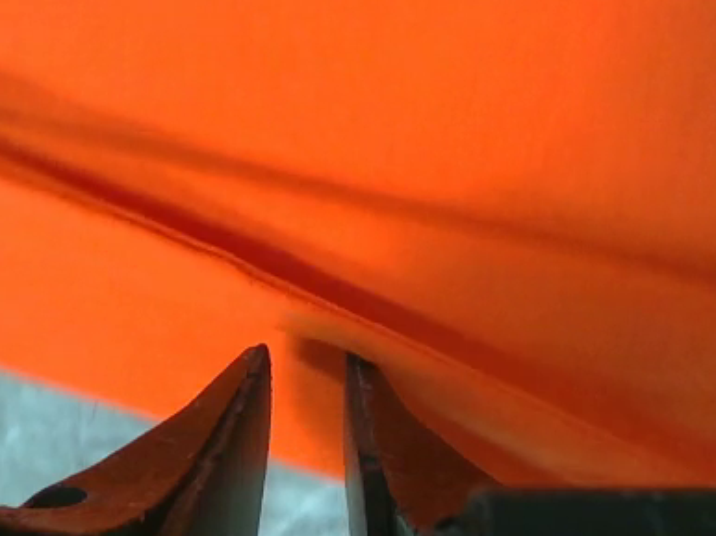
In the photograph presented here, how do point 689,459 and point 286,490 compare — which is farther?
point 286,490

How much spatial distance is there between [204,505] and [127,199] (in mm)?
86

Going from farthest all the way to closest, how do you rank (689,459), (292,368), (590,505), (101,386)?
(101,386) > (292,368) > (689,459) > (590,505)

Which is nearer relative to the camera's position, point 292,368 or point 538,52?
point 538,52

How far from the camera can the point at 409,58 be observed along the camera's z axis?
12.9 centimetres

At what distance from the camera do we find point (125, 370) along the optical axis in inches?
6.96

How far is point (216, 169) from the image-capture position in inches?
5.88

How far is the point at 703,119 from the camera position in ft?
0.390

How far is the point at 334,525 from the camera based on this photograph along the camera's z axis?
0.588 feet

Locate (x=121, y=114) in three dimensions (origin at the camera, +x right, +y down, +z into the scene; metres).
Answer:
(-0.050, -0.032, 0.151)

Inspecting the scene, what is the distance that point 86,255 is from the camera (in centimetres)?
16.5

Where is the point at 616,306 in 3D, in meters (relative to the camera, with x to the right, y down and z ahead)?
(0.047, 0.007, 0.135)

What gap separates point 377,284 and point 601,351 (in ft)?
0.146

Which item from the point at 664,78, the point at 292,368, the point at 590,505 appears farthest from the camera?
the point at 292,368

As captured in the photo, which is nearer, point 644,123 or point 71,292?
point 644,123

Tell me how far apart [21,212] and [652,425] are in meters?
0.141

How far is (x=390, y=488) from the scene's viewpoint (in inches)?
3.13

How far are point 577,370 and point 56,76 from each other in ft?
0.401

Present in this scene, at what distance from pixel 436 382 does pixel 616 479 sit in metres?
0.039

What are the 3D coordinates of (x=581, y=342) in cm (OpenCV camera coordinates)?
(4.2, 1.4, 13.9)

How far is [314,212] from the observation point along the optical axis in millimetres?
146

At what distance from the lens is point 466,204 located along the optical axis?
0.446 ft

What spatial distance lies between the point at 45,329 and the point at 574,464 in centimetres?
12.9
